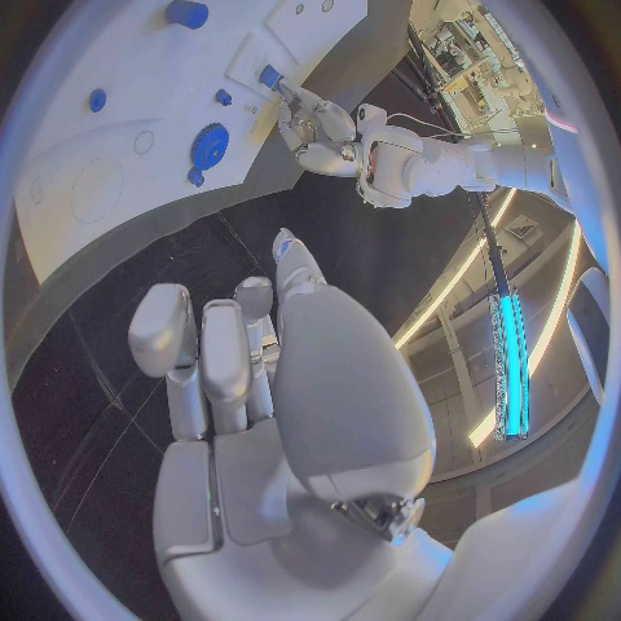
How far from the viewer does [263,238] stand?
909mm

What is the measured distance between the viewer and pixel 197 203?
10.55 inches

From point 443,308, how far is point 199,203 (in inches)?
127.78

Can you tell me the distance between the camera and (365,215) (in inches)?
37.75

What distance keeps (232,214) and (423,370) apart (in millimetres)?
2950

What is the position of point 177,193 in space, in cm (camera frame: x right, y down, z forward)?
(-19.6, -14.4, 20.4)

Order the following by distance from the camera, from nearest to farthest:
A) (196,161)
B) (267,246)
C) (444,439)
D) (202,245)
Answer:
(196,161) → (202,245) → (267,246) → (444,439)

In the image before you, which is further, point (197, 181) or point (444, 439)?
point (444, 439)

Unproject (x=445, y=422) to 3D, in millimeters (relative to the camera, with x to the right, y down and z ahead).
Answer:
(1994, 1279, 1795)

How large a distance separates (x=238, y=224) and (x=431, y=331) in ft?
10.499

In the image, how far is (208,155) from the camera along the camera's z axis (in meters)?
0.184

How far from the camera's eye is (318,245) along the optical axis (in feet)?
3.345

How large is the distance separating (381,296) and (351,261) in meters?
0.299

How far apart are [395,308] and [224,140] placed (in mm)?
1254

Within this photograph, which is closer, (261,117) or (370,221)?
(261,117)

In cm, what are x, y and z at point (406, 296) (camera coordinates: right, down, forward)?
(73.6, -7.5, 113.3)

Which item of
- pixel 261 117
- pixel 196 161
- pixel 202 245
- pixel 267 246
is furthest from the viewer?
pixel 267 246

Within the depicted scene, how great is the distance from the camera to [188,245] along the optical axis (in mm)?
626

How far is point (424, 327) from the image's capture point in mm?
2611

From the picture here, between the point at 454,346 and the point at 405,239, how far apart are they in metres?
1.761

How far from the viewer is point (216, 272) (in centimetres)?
74.1

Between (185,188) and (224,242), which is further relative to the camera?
(224,242)

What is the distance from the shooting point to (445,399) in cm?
196.9
